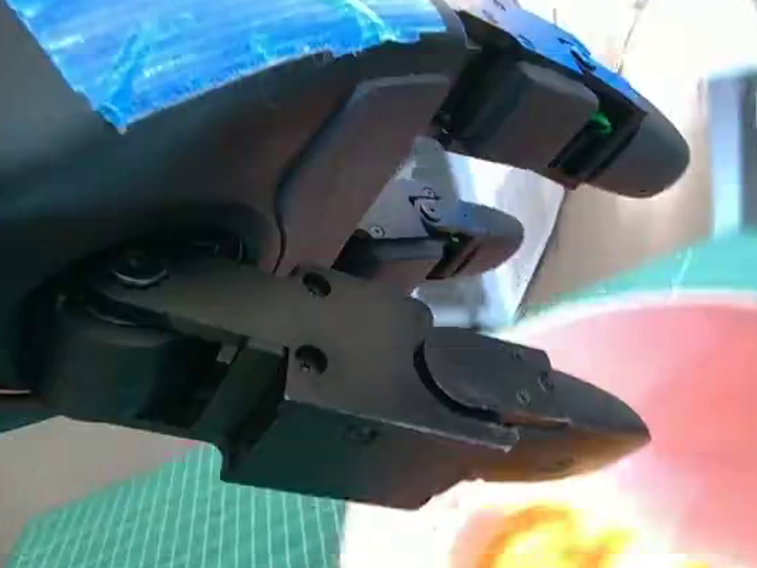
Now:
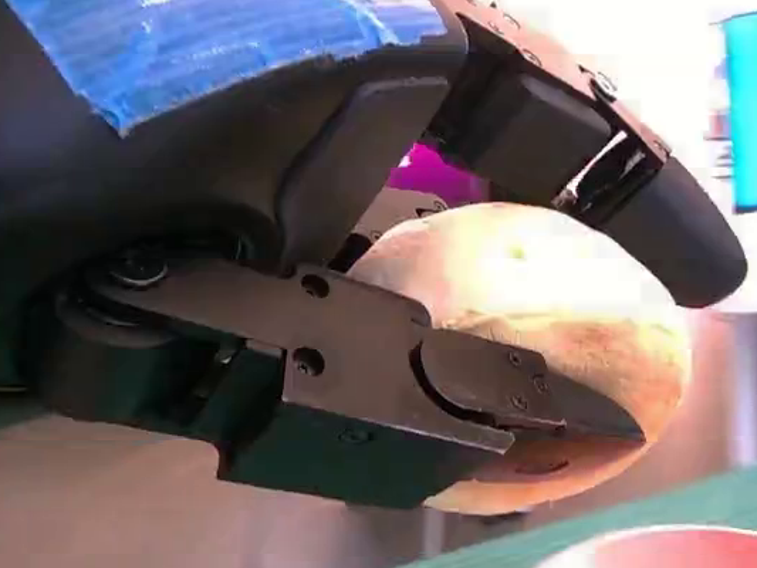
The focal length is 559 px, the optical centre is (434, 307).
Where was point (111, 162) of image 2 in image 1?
on the gripper
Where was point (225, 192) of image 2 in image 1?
on the gripper
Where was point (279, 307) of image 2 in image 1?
on the gripper
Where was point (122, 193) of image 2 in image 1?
on the gripper
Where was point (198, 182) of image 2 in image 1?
on the gripper
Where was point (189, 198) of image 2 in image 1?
on the gripper
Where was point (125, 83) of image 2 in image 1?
moved
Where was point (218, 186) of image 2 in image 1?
on the gripper
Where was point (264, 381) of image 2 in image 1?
on the gripper
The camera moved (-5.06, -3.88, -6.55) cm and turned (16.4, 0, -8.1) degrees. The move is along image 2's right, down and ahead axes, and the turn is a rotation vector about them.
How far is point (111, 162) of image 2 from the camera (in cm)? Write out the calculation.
Same point in image 1: it moves with the camera, so can't triangulate
Depth ≈ 5.3 cm
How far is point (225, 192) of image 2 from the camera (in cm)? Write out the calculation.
Same point in image 1: it moves with the camera, so can't triangulate
Depth ≈ 6.2 cm
